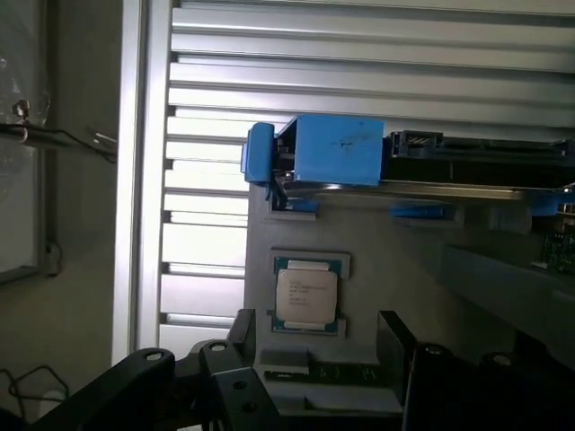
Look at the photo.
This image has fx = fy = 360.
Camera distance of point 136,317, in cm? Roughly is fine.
28 centimeters

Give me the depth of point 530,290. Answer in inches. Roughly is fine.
6 inches

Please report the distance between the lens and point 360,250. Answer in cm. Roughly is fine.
26 centimeters

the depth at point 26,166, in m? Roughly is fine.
0.98 meters

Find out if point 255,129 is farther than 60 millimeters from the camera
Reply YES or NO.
YES

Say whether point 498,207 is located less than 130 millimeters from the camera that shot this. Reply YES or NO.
NO

